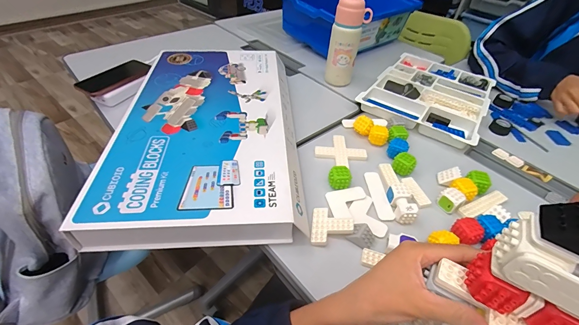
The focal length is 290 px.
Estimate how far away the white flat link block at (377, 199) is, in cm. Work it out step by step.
Opposite edges: (369, 172), (388, 221)
Actual size ≈ 9.3 cm
Size in the image = sqrt((388 - 369)^2 + (221 - 172)^2) = 53 px
Depth = focal length * actual size / size in the image = 290 * 9.3 / 53 = 50.9 cm
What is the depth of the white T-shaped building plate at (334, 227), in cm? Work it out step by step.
Opposite edges: (311, 227), (354, 227)
Actual size ≈ 6.6 cm
Size in the image = 354 - 311 = 43 px
Depth = focal length * actual size / size in the image = 290 * 6.6 / 43 = 44.5 cm
